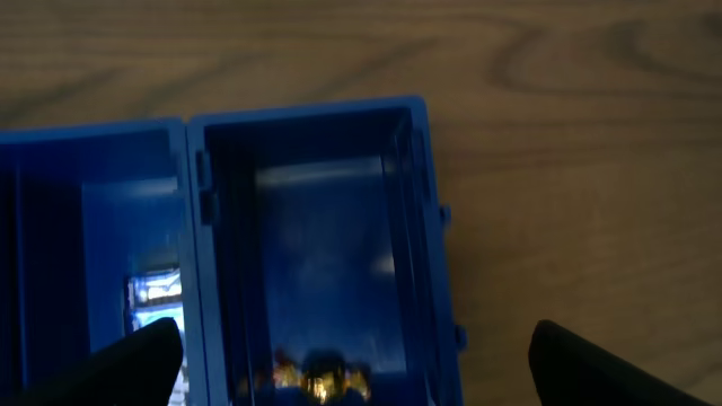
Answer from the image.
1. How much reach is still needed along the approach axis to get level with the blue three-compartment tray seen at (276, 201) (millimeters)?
128 mm
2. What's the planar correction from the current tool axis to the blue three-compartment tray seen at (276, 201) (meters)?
0.053 m to the left / 0.031 m down
